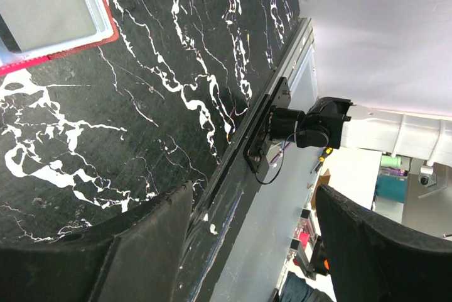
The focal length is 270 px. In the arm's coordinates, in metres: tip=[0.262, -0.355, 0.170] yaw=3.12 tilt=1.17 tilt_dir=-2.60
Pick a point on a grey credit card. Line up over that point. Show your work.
Grey credit card: pixel (37, 23)
Where the gripper would land: (79, 144)
Gap right in the image ~ -0.016 m
Gap up in the image ~ 0.085 m
Image right, in the arm's axes = (cos(yaw), sin(yaw)) = (cos(3.12), sin(3.12)) = (-1.000, 0.022)
Image up, in the arm's axes = (-sin(yaw), cos(yaw)) = (-0.022, -1.000)
Move = gap right * image right + gap up * image up = -0.016 * (-1.000, 0.022) + 0.085 * (-0.022, -1.000) = (0.014, -0.085) m
Target = tip + move = (0.262, -0.355) + (0.014, -0.085) = (0.276, -0.440) m
Length of the move = sqrt(0.014**2 + (-0.085)**2) = 0.086 m
Already lined up (within 0.02 m)? 0.086 >= 0.02, so no
